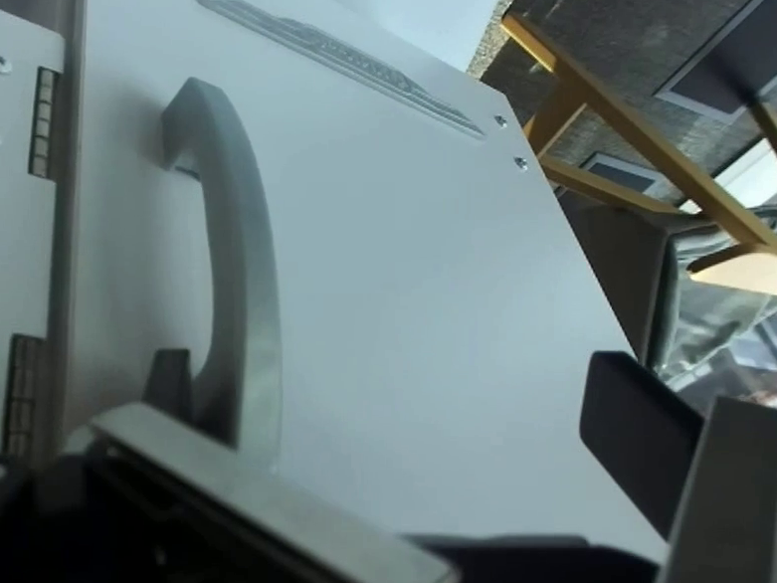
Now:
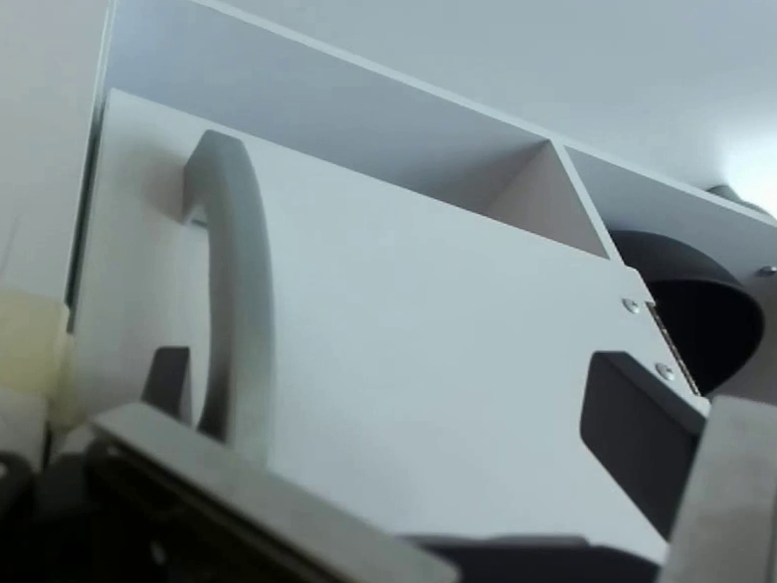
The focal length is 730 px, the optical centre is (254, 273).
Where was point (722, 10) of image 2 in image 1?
out of view
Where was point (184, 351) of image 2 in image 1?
on the gripper
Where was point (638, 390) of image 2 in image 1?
on the gripper
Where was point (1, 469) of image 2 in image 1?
on the gripper
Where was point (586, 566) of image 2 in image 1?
on the gripper
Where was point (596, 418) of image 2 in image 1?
on the gripper
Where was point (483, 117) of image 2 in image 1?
out of view
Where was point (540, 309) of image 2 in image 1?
out of view
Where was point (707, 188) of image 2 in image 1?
hidden
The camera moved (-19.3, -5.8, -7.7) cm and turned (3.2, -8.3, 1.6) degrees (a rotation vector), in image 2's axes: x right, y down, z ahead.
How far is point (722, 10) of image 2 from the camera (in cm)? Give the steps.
Match in image 1: out of view, so can't triangulate
Depth by eye: about 41.3 cm
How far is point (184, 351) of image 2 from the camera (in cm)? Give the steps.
Match in image 1: it moves with the camera, so can't triangulate
Depth by eye: about 15.0 cm
